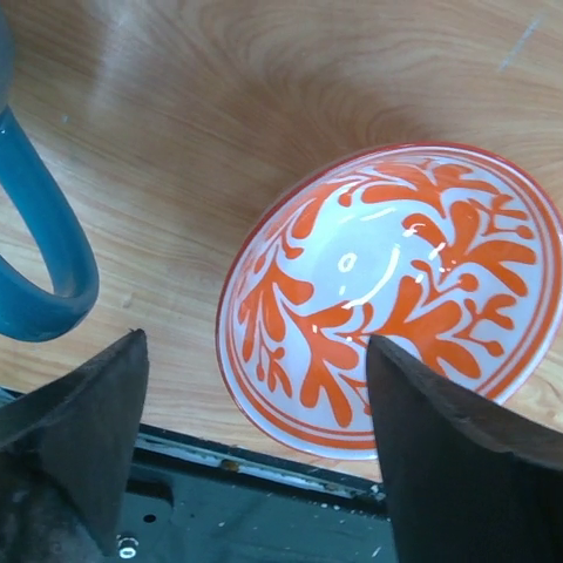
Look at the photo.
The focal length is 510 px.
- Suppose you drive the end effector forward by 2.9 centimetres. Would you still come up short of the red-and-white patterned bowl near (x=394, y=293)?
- Yes.
